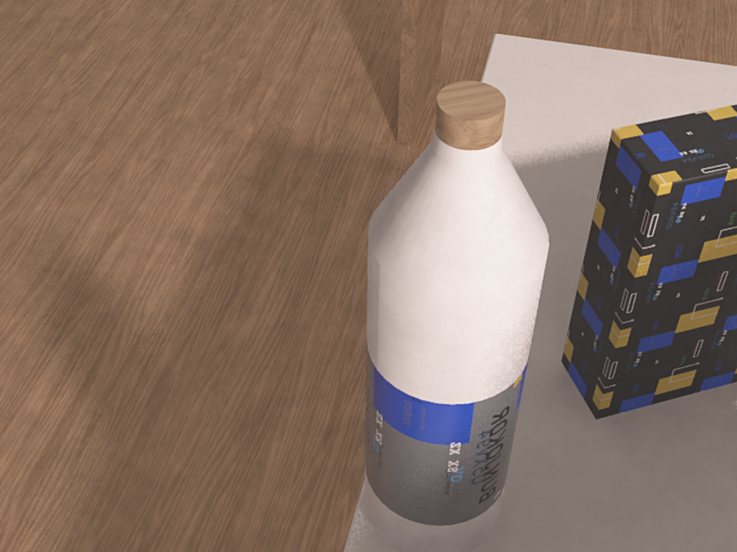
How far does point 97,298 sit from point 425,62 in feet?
3.123

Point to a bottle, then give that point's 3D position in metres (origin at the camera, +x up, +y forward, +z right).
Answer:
(449, 330), at (-0.026, 0.484, 0.038)

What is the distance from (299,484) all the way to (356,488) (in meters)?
0.097

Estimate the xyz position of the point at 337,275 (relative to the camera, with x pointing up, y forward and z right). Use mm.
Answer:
(1, 2132, -64)

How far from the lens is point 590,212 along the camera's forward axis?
34.10 inches

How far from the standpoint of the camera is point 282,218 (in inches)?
88.88

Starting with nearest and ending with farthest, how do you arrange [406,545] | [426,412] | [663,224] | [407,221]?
[407,221] → [426,412] → [663,224] → [406,545]

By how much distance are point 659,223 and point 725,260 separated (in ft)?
0.240

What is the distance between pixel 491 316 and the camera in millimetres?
479

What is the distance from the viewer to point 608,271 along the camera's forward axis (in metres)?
0.643

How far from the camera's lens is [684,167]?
57.3 centimetres

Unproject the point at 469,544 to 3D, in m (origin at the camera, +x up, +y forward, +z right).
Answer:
(-0.165, 0.627, 0.062)

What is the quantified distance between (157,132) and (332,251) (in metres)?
0.600

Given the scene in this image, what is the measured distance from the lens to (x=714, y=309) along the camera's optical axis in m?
0.661

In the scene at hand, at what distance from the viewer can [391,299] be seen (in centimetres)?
48.9

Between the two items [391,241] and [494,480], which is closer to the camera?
[391,241]

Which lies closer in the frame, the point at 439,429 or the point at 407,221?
the point at 407,221

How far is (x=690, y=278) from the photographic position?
63.0cm
